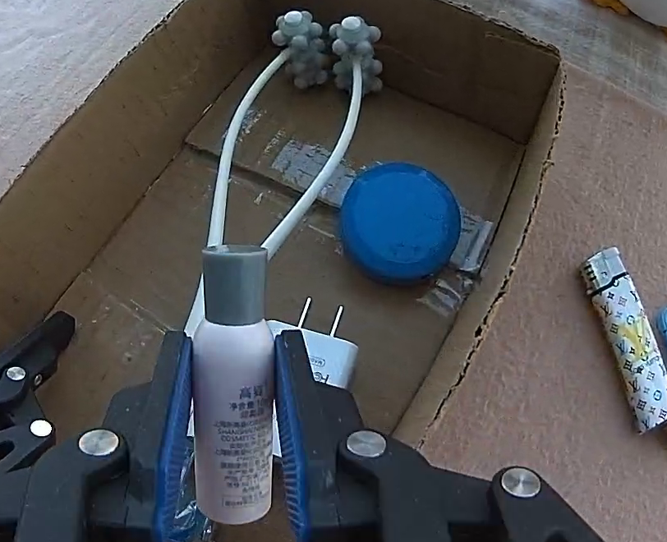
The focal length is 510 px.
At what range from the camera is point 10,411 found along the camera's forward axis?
142 mm

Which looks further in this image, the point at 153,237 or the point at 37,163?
the point at 153,237

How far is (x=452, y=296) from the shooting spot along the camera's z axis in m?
0.205

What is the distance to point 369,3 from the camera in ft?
0.692

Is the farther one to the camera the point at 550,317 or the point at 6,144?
the point at 6,144

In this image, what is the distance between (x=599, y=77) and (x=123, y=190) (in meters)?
0.274

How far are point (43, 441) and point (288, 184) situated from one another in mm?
149

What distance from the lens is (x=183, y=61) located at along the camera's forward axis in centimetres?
21.8

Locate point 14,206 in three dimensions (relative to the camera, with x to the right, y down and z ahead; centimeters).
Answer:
(-12.4, -2.3, 17.0)

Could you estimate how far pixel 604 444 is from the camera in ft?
0.606

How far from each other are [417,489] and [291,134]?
0.635 feet

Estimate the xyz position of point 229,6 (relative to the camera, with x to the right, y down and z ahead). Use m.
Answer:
(-0.048, -0.132, 0.226)

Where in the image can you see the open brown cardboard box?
[517, 172]

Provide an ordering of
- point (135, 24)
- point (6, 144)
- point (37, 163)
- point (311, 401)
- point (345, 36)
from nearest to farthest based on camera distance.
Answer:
1. point (311, 401)
2. point (37, 163)
3. point (345, 36)
4. point (6, 144)
5. point (135, 24)

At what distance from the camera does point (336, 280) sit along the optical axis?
21.0 cm

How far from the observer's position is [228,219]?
224 millimetres

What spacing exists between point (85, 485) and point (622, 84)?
32.1 centimetres

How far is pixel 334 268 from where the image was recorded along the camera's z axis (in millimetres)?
213
